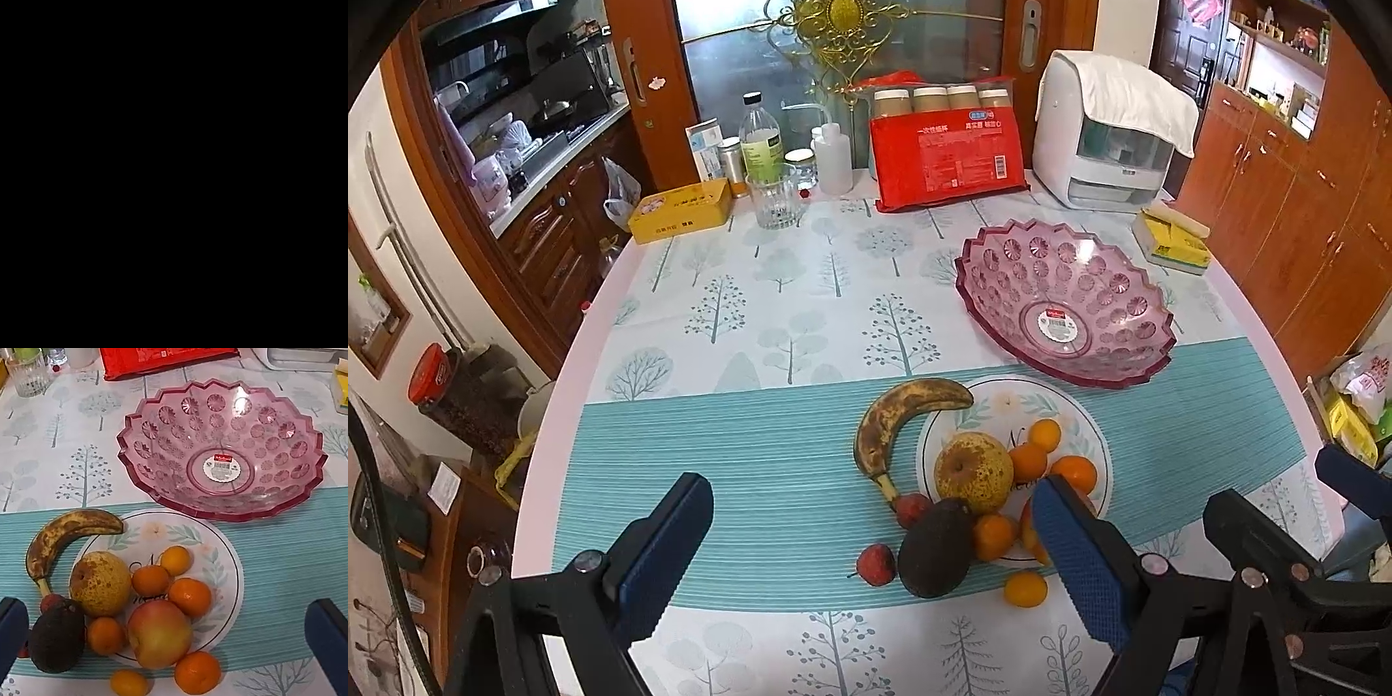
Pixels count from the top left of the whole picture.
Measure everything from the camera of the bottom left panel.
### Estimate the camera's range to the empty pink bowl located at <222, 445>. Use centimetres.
50 cm

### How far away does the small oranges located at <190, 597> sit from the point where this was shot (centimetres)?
32 cm

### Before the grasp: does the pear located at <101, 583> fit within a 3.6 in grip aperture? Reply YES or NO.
YES

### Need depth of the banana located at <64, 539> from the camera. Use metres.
0.39 m

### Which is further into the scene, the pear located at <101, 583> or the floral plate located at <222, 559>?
the floral plate

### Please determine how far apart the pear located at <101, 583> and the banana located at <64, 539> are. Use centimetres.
11 cm

